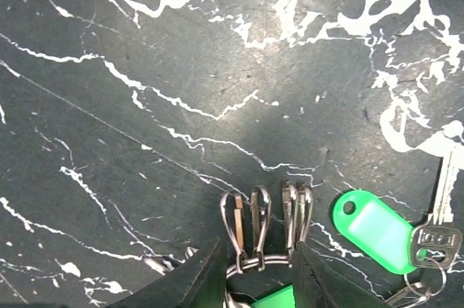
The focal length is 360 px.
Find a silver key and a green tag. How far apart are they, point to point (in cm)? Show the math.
Silver key: pixel (436, 236), depth: about 15.9 cm
Green tag: pixel (371, 225), depth: about 15.8 cm
Difference across the image: about 3.0 cm
Depth difference = 15.9 - 15.8 = 0.1 cm
Distance = sqrt(difference across the image^2 + depth difference^2) = sqrt(3.0^2 + 0.1^2) = 3.0 cm
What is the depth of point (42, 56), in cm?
14.9
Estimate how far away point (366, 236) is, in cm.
15.9
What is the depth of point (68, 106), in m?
0.153
